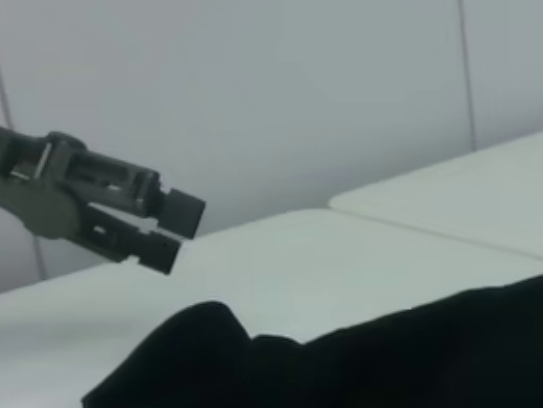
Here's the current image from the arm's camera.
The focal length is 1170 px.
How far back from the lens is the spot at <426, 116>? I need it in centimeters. 100.3 cm
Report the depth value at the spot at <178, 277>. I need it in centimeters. 77.6 cm
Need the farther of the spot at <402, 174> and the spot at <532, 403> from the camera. the spot at <402, 174>
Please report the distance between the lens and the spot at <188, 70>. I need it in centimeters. 90.3 cm
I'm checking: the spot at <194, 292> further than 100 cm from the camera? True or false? false
